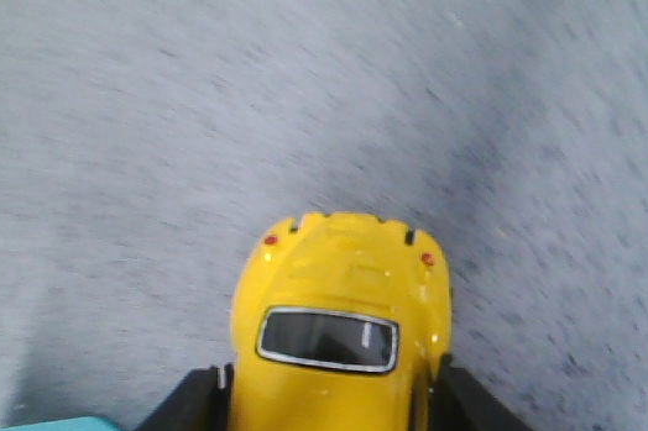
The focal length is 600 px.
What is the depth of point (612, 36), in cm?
22.6
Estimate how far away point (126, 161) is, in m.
0.312
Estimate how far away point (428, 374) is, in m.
0.120
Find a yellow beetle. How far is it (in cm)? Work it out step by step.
Location: (343, 303)
Edges: (232, 399), (426, 410)
Size in the image = sqrt((426 - 232)^2 + (410 - 399)^2) = 194 px
Physical size ≈ 3.7 cm
Distance from the camera = focal length * physical size / size in the image = 600 * 3.7 / 194 = 11.4 cm
